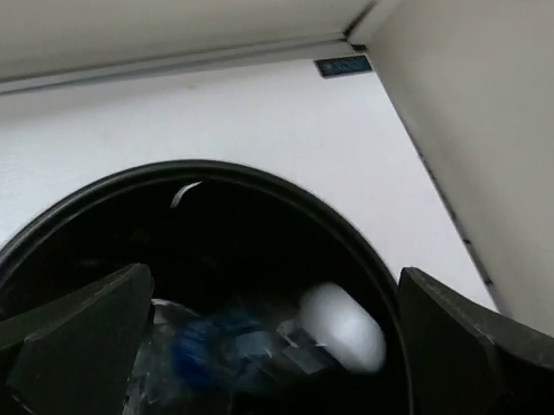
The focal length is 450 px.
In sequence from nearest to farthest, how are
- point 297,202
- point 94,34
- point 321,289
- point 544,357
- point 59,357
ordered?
point 544,357, point 59,357, point 297,202, point 321,289, point 94,34

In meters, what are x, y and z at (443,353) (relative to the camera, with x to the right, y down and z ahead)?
(0.039, 0.034, 0.102)

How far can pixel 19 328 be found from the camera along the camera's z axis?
0.301ft

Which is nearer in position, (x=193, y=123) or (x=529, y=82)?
(x=193, y=123)

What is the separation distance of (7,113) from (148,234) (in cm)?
29.9

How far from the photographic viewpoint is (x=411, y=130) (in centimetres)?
77.0

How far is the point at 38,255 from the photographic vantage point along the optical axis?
0.663 feet

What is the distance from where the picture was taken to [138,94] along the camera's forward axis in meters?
0.544

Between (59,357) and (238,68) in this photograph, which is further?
(238,68)

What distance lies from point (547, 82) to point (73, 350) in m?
0.656

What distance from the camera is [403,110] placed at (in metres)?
0.777

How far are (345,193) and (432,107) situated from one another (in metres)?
0.251

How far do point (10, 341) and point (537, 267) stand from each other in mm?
740

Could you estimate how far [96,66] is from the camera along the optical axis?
54.1 centimetres

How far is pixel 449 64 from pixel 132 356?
687 mm

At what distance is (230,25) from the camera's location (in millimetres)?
597

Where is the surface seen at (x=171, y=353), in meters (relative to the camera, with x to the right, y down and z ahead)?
(-0.097, 0.134, 0.406)

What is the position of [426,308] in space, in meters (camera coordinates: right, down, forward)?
(0.040, 0.027, 0.116)

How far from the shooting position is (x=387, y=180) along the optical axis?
0.654 metres

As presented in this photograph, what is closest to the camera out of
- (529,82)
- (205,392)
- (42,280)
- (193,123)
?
(42,280)

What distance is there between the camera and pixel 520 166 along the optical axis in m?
0.643

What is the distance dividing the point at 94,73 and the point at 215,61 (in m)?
0.156

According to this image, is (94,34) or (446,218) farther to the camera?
(446,218)
